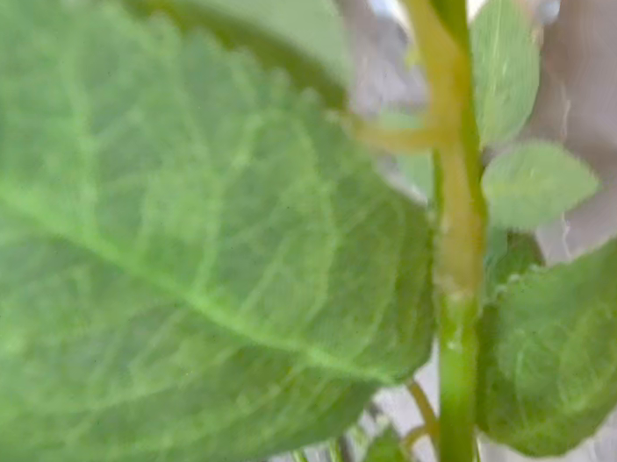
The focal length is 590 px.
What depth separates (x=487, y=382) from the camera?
0.286 feet

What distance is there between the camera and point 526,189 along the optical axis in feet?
0.755

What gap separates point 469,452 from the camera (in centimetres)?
8.8

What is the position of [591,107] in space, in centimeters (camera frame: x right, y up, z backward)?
(14.5, 5.9, -27.8)

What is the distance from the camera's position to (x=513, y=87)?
0.237m

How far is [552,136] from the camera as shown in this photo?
278 mm

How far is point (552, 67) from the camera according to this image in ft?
0.937

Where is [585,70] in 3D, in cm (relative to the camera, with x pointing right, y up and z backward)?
(14.4, 7.8, -28.2)

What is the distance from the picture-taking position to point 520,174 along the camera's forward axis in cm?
23.2

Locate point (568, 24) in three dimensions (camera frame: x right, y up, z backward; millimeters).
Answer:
(137, 102, -289)

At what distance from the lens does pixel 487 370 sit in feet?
0.283

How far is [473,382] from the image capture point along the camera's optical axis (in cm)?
8.6
